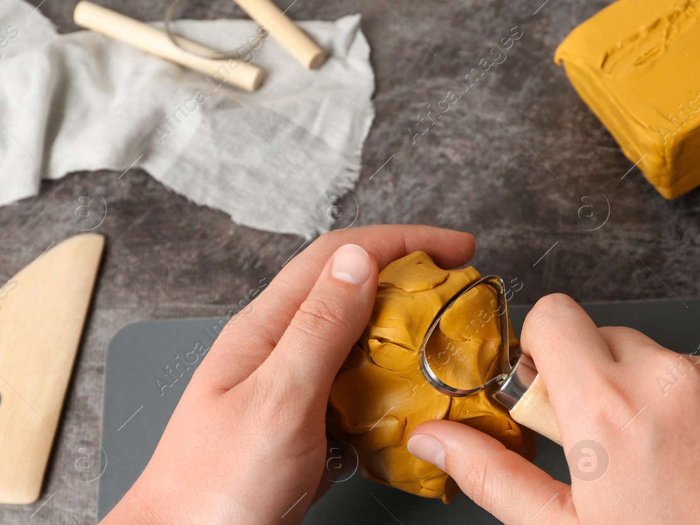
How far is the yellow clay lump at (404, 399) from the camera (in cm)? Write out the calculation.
Edges: (421, 251), (421, 496)
True size ≈ 7.9 cm
Size in pixels = 496 - 251 = 245 px
Focal length ≈ 1370 px
Depth = focal length · true size / size in pixels = 1370 · 7.9 / 245 = 44.2 cm
